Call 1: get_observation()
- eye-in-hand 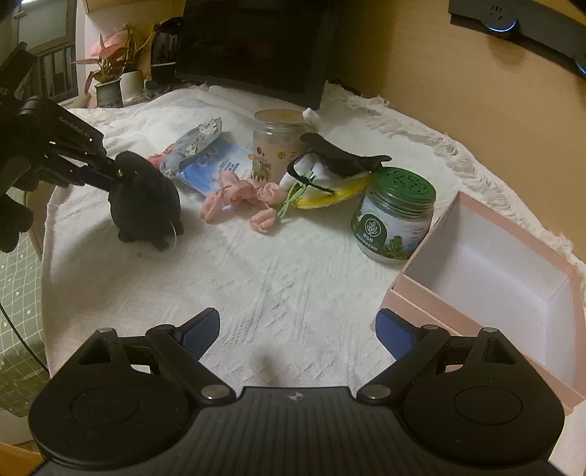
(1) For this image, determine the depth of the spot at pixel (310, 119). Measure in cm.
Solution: About 29.9 cm.
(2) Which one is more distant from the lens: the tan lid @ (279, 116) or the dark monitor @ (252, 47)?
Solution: The dark monitor.
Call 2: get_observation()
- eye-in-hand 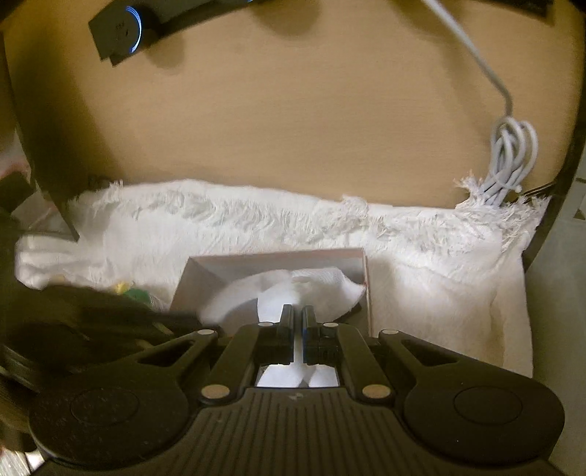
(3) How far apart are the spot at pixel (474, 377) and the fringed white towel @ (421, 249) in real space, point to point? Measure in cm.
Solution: About 23.8 cm.
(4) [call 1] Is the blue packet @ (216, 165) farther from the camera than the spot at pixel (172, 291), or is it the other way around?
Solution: The blue packet @ (216, 165).
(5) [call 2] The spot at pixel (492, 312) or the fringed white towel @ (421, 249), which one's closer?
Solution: The spot at pixel (492, 312).
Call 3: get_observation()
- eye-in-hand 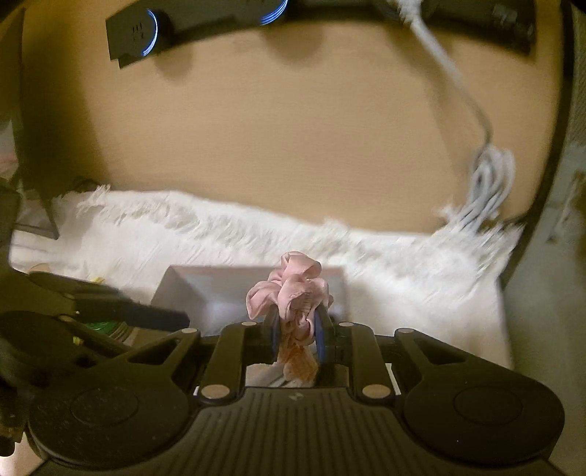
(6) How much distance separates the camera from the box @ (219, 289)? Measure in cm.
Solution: About 29.4 cm.
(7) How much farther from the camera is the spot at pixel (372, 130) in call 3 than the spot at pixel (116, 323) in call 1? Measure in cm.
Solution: 6.1 cm.
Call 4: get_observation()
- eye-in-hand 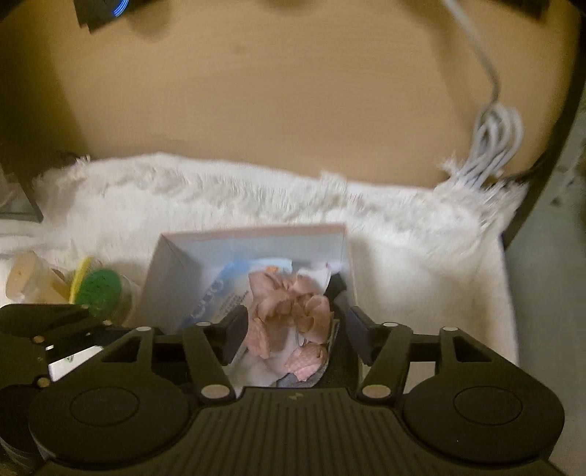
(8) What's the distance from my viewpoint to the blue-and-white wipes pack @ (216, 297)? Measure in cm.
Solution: About 27.7 cm.
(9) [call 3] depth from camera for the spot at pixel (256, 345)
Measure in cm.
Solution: About 8.6 cm.
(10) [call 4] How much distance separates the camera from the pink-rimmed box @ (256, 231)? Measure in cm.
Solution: About 25.2 cm.
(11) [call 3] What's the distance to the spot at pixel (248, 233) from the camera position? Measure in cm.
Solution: About 33.0 cm.
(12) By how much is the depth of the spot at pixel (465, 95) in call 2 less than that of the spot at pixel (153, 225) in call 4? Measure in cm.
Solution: 12.3 cm.
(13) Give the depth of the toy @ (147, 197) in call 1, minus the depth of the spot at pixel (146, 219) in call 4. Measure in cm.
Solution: -7.4 cm.
